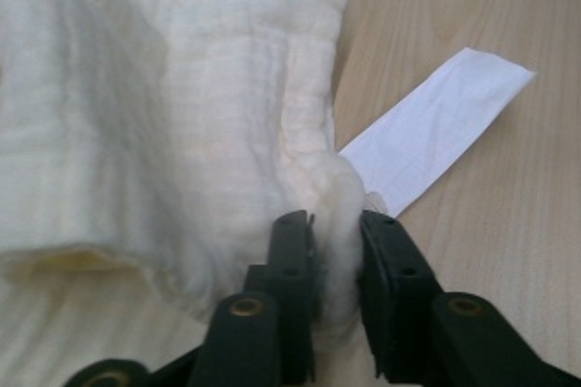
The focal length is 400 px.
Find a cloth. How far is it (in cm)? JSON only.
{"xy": [136, 137], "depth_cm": 9.6}
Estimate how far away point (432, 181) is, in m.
0.132
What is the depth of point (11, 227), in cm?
7.8
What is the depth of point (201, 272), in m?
0.089
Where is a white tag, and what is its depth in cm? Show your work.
Position in the image: (437, 128)
Edge pixels: (410, 93), (461, 153)
Apparent span = √((461 - 410)² + (153 - 93)²) = 79 px
Real span ≈ 2.9 cm
Distance = focal length · real span / apparent span = 400 · 2.9 / 79 = 14.7 cm
